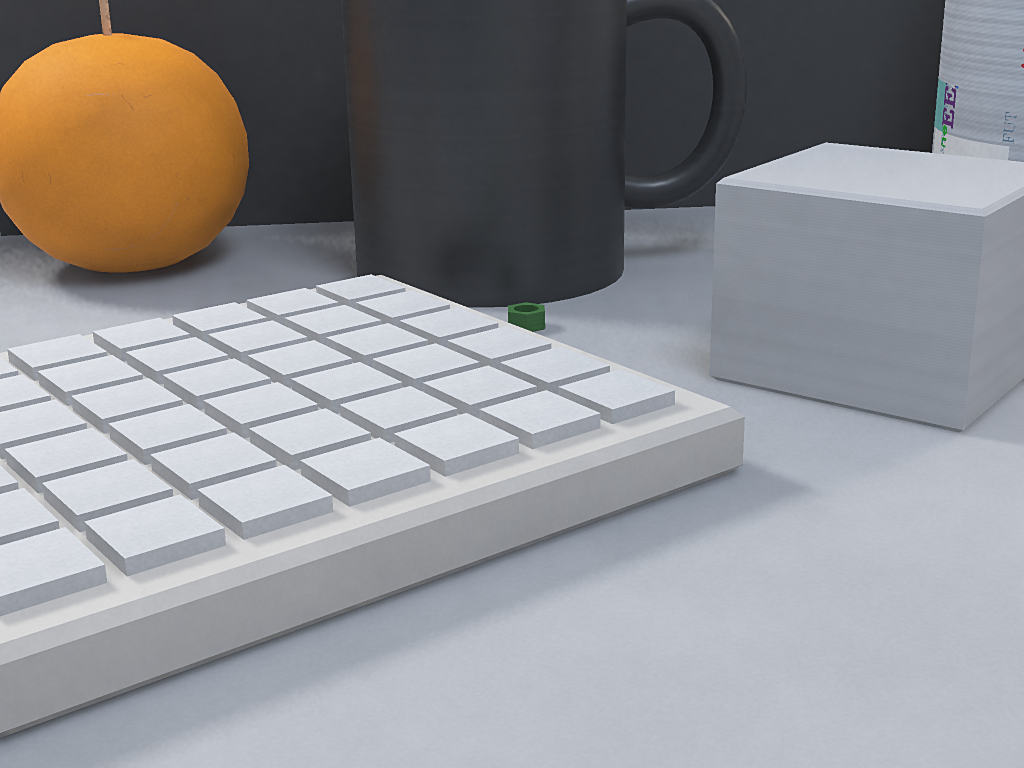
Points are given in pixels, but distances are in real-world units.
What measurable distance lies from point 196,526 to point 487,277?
0.176 m

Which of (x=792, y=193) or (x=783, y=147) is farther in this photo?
(x=783, y=147)

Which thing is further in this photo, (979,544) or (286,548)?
(979,544)

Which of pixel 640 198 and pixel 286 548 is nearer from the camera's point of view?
pixel 286 548

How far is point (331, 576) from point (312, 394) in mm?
62

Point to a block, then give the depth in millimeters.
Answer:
[872, 281], 285 millimeters

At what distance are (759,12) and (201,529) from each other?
1.076 ft

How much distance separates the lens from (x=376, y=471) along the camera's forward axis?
22.8 cm

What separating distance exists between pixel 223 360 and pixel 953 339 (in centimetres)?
15.1

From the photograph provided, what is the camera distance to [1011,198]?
28.0 cm

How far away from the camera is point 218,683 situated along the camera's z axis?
19.9 cm

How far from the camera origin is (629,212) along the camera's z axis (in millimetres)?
483

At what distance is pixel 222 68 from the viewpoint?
45.5cm

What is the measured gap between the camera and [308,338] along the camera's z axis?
304mm

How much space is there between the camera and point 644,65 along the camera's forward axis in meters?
0.470

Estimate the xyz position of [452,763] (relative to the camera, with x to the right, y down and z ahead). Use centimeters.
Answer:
(-0.8, 5.0, 18.0)

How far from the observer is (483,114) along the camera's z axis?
358 millimetres

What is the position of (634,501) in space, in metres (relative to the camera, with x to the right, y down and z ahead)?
(0.022, 0.022, 0.250)
